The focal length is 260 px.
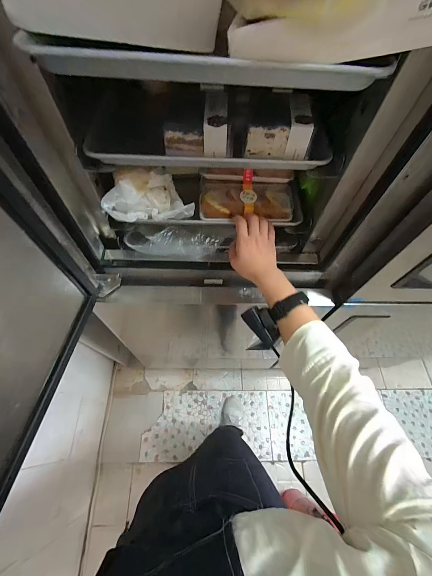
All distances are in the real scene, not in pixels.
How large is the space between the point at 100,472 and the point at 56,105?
130.3cm

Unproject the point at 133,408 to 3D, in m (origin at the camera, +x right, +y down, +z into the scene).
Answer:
(-0.397, 0.574, 1.229)

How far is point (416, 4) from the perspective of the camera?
0.22 m

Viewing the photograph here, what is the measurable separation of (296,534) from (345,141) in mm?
480

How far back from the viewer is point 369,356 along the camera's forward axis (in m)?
1.40

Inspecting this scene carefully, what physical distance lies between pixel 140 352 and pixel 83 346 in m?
0.42

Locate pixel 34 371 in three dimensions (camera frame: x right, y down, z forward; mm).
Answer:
(-288, 133, 407)

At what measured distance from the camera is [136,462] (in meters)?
1.12

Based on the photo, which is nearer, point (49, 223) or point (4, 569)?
point (49, 223)

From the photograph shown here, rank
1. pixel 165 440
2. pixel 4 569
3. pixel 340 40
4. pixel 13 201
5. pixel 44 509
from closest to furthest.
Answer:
pixel 340 40
pixel 13 201
pixel 4 569
pixel 44 509
pixel 165 440

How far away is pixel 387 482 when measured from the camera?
20.8cm

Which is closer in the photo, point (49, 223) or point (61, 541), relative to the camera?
point (49, 223)

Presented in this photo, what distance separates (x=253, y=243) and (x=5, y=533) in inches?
35.22

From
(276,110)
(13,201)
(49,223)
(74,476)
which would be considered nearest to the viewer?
(13,201)

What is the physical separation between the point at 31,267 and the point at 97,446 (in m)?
1.05

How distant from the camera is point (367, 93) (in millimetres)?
352

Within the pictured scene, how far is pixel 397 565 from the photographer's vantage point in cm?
16.0

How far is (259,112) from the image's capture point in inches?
17.99

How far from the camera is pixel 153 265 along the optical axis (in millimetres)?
606

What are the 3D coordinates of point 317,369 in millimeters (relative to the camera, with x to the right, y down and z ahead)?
(134, 107, 339)

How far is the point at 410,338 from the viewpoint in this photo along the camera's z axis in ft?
4.80

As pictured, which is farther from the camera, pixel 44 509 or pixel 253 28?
pixel 44 509

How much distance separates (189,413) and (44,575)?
2.141 ft
